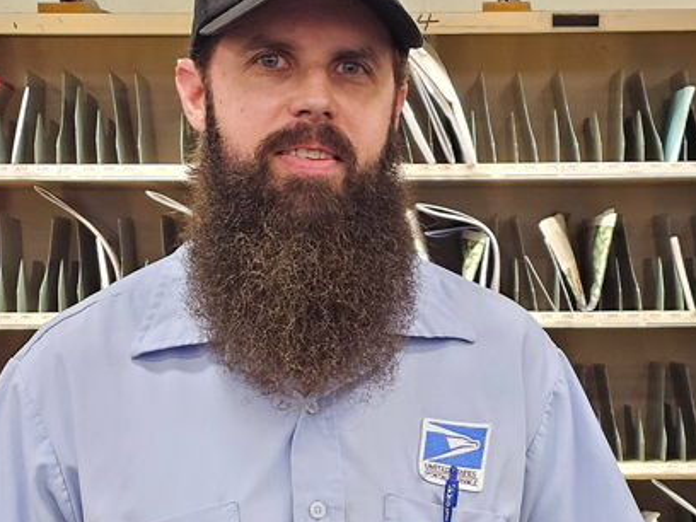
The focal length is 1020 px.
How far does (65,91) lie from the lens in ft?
8.44

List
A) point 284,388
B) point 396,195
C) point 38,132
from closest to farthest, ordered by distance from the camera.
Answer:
1. point 284,388
2. point 396,195
3. point 38,132

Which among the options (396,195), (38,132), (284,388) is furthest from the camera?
(38,132)

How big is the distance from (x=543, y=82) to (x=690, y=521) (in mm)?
1248

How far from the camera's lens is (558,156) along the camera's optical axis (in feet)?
8.39

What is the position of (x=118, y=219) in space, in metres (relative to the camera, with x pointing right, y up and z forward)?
(-0.61, 0.11, 2.70)

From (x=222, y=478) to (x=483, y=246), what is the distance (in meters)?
1.60

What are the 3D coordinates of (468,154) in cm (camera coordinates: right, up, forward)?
(30, 26, 252)

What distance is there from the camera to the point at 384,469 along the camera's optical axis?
3.59 feet

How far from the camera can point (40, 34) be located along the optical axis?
2685 millimetres

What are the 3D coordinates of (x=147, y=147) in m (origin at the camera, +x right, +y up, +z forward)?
(-0.54, 0.30, 2.71)

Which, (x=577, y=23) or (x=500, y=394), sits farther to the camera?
(x=577, y=23)

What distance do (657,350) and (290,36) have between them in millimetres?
2071

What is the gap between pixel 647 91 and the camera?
286cm

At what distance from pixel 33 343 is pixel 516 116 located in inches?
72.8

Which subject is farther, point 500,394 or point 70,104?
point 70,104

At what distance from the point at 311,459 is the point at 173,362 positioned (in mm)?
194

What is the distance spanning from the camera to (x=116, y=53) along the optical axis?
112 inches

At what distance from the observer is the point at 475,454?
3.66 feet

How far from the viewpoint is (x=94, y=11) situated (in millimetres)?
2587

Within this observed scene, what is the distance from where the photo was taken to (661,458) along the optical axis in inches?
103

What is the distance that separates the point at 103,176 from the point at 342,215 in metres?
1.41
